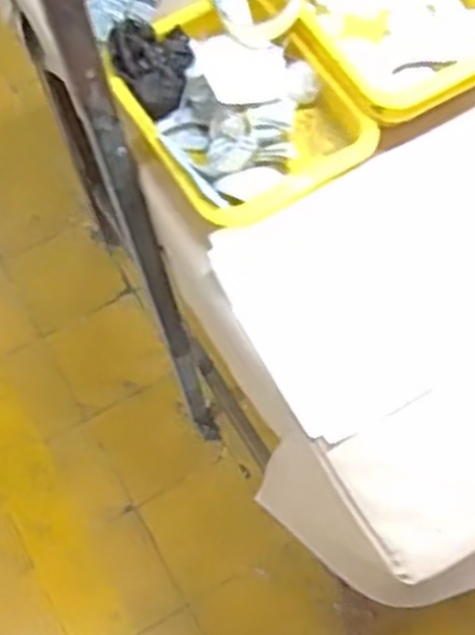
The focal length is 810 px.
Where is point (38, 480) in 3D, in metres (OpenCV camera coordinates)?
(-0.368, 0.302, 1.508)

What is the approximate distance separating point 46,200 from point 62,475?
605mm

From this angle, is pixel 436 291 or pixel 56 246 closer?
pixel 436 291

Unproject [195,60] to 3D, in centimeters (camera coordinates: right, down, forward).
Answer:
(-4.2, -26.2, 86.0)

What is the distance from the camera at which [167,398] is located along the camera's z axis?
1.546 metres

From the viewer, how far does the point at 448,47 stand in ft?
2.797

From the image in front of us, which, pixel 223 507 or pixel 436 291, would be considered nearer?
pixel 436 291

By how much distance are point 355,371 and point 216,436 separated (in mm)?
816

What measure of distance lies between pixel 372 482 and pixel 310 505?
13.0cm

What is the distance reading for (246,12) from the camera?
867 mm

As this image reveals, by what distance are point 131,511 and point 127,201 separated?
2.472 ft

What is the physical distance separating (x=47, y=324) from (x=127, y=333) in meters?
0.161

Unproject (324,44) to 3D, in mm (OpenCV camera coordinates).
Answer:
(87, -270, 826)

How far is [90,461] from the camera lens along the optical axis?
1.520 metres

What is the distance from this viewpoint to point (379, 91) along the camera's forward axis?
80.7 centimetres

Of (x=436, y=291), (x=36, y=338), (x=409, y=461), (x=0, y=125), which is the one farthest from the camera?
(x=0, y=125)

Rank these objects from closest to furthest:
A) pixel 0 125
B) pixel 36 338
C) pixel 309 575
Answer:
pixel 309 575, pixel 36 338, pixel 0 125

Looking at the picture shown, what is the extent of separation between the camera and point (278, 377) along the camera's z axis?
718 millimetres

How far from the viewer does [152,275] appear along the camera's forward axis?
102.4 centimetres

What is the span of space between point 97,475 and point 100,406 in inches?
5.43

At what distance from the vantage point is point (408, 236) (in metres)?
0.770

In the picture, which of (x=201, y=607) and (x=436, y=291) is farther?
(x=201, y=607)

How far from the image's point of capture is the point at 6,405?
157.3cm
